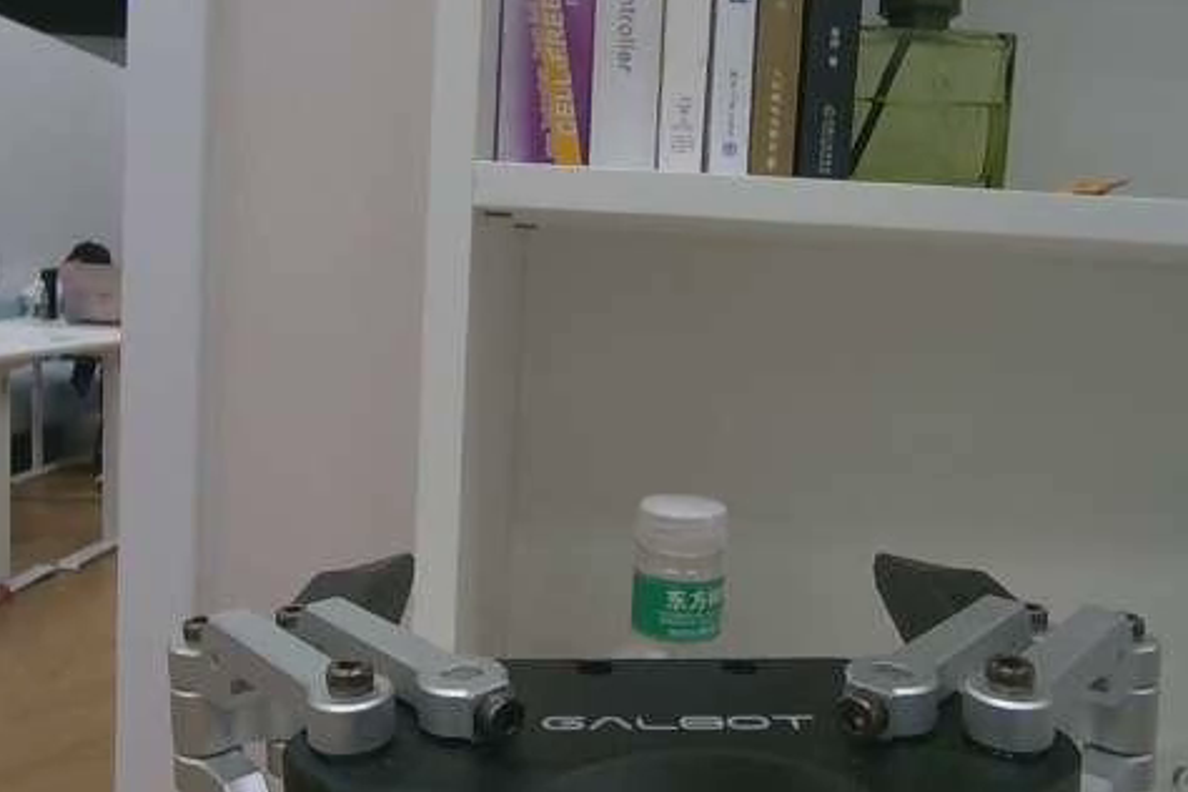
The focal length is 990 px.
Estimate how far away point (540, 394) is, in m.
0.640
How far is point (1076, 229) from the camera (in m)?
0.389
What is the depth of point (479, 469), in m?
0.465
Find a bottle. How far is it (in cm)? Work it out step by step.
Position in the image: (677, 582)
Endpoints: (634, 574), (722, 579)
Size in pixels = sqrt((722 - 634)^2 + (579 - 574)^2) = 88 px
Real size ≈ 3.8 cm
Depth = focal length * real size / size in pixels = 990 * 3.8 / 88 = 42.8 cm
